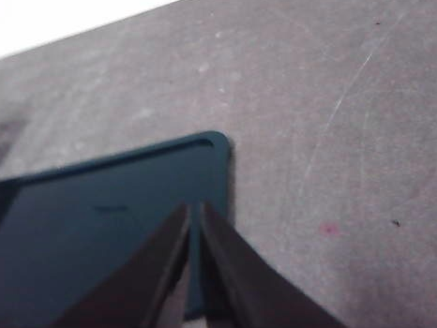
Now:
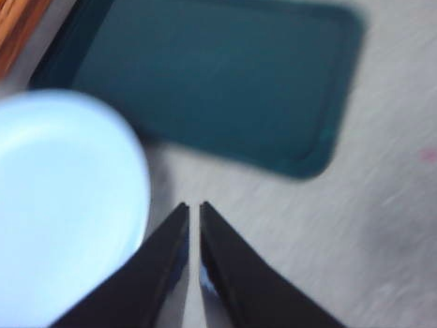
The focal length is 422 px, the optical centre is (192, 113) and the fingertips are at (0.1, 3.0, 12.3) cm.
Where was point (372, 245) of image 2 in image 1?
out of view
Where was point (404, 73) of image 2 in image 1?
[275, 169]
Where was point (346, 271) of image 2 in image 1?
out of view
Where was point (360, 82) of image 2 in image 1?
[238, 192]
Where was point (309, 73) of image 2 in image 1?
[187, 197]
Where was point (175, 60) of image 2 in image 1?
[51, 233]
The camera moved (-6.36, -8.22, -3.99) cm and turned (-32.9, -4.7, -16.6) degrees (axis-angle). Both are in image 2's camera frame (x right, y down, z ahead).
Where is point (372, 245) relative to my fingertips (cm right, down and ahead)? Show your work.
Same point in image 1: out of view, so can't triangulate
Depth: about 27.3 cm
Right of the camera = (x - centre x) * depth / focal length = (372 - 192) * 27.3 / 422 = 11.6 cm
Down from the camera = (y - centre y) * depth / focal length = (245 - 113) * 27.3 / 422 = 8.5 cm
Offset = (right, down, depth) - fingertips = (11.6, 8.5, 27.3) - (0.1, 3.0, 12.3) = (11.5, 5.5, 15.0) cm
If I closed now, would that point be between the fingertips? no
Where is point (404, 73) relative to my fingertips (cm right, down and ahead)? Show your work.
Same point in image 1: (275, 169)
Lens distortion: small
Without the rotation = (275, 169) rotated by (32.9, 4.7, 16.6) degrees = (337, -54)
Disparity in y = -54 - 73 = -127 px
Pixels from centre = -54 - 113 = -167 px
Depth = (focal length * move down - pixels from centre * move ahead) / disparity = (422 * (-8.22) - (-167) * (-3.99)) / (-127) = (-3468.84 - 666.33) / (-127) = -4135.17 / (-127) = 32.6 cm
Right of the camera = (x - centre x) * depth / focal length = (404 - 192) * 32.6 / 422 = 16.4 cm
Down from the camera = (y - centre y) * depth / focal length = (73 - 113) * 32.6 / 422 = -3.1 cm
Offset = (right, down, depth) - fingertips = (16.4, -3.1, 32.6) - (0.1, 3.0, 12.3) = (16.3, -6.1, 20.3) cm
If I closed now, would that point be between the fingertips? no
